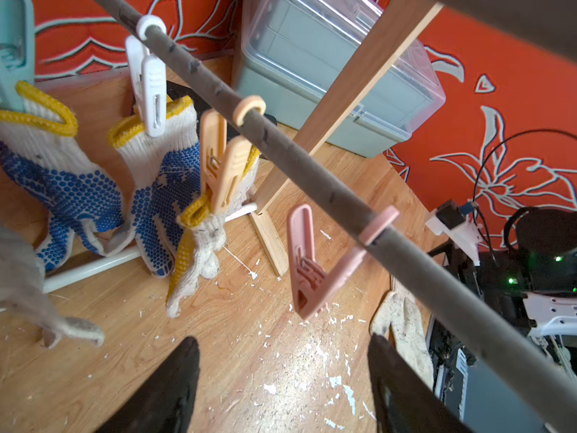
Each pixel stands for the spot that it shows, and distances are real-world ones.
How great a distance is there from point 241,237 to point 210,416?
0.210 meters

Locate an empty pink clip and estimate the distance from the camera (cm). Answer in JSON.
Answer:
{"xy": [310, 262], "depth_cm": 11.2}

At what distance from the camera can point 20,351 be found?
0.725 feet

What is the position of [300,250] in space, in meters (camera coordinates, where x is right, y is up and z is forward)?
(0.006, -0.014, 0.112)

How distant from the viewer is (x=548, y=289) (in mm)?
359

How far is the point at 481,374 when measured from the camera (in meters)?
0.568

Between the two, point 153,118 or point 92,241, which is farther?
point 92,241

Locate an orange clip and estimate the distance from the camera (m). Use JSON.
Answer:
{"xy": [224, 176], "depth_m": 0.122}

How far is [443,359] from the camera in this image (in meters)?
0.517

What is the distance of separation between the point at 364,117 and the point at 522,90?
364 mm

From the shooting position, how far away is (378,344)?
9.0 cm

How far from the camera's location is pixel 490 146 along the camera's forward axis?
61.7cm

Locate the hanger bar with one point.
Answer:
(306,161)

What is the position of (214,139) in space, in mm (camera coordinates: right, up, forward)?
(-38, 38, 123)

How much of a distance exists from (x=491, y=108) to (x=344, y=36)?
439 mm

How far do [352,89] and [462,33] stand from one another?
0.538 metres

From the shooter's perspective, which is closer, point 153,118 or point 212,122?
point 212,122

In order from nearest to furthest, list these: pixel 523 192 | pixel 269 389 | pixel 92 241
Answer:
pixel 92 241, pixel 269 389, pixel 523 192

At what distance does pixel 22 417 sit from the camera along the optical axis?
8.25 inches

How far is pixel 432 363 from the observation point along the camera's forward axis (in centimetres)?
50.2
